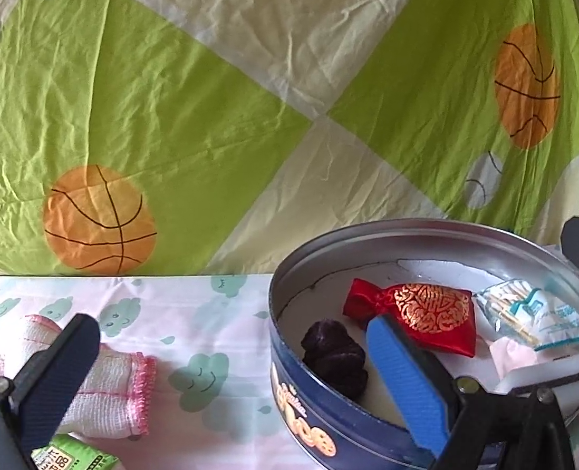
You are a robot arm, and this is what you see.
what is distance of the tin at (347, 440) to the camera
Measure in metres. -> 0.129 m
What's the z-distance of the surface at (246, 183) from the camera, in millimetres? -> 318 mm
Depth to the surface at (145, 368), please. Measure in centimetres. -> 19.7 cm
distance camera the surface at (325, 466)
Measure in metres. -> 0.148 m
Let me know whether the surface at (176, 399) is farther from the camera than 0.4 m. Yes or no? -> no
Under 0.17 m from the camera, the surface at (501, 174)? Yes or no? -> no
